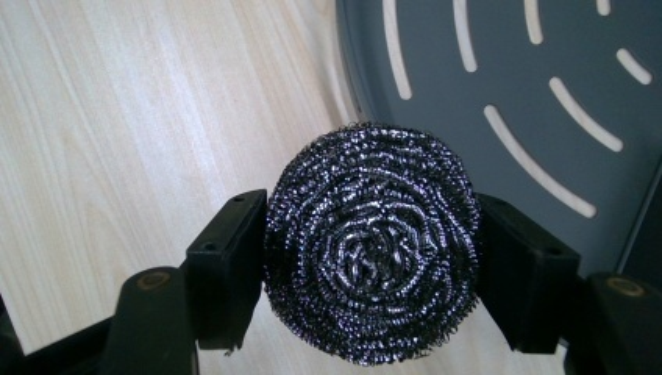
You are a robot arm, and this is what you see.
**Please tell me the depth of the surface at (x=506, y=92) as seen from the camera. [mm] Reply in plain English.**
The camera sees the surface at (x=506, y=92) at a depth of 193 mm.

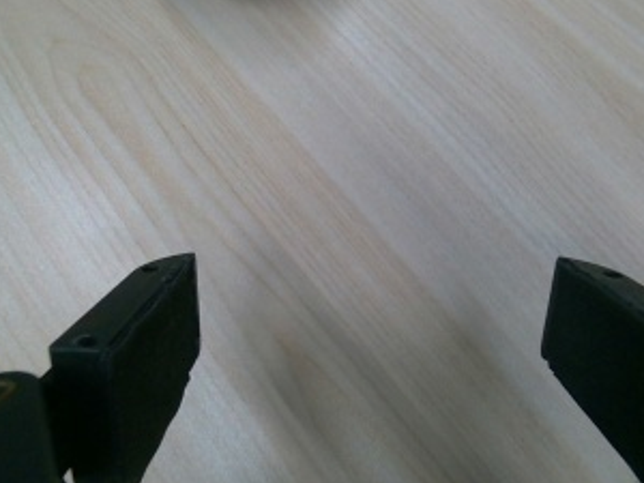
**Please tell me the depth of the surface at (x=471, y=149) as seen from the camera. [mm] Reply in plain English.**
The camera sees the surface at (x=471, y=149) at a depth of 131 mm.

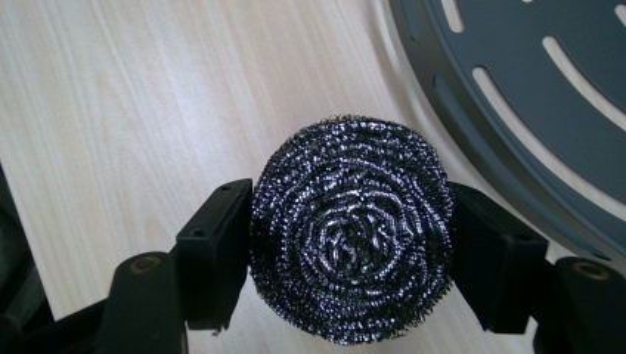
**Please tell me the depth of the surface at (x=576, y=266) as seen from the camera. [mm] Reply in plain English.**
The camera sees the surface at (x=576, y=266) at a depth of 63 mm.

